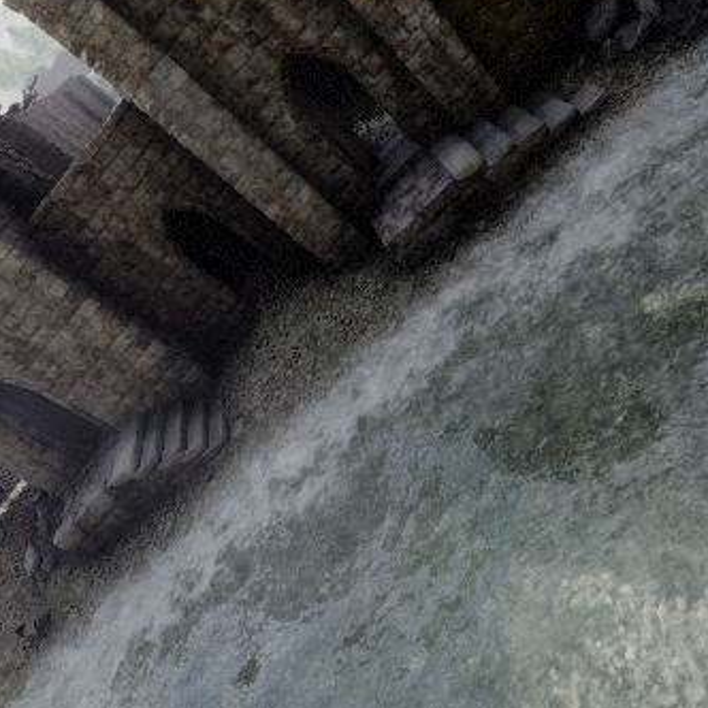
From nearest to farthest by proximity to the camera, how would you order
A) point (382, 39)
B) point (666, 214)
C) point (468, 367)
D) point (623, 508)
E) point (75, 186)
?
point (623, 508), point (666, 214), point (468, 367), point (382, 39), point (75, 186)

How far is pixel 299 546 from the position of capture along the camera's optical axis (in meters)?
14.6

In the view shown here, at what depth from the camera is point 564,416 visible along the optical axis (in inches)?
458

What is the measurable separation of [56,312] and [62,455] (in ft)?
15.8

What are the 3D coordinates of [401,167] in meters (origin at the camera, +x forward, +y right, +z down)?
(17.77, 1.28, -4.89)

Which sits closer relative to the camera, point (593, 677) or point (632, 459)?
point (593, 677)

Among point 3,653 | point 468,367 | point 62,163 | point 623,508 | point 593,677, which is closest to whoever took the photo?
point 593,677

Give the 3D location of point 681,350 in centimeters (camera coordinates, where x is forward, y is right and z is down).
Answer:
(1076, 524, -5)

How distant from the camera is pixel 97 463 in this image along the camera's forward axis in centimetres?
2026

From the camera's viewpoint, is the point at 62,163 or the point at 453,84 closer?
the point at 453,84

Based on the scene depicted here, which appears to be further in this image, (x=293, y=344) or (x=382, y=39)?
(x=293, y=344)

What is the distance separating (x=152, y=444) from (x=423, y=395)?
7.96 m

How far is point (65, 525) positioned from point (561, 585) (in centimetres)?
1426

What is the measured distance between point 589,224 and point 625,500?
243 inches

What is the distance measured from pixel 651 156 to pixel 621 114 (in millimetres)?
1637

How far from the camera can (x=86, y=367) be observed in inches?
745

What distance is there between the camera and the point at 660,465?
9.89 metres

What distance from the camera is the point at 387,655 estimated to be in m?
11.4

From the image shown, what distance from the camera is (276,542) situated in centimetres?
1518

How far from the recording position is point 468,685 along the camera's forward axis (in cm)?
1003

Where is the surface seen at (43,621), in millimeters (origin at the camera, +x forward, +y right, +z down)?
(19121, -8502, 7350)

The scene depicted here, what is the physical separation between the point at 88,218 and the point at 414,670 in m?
13.7

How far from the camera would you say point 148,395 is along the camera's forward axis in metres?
19.7
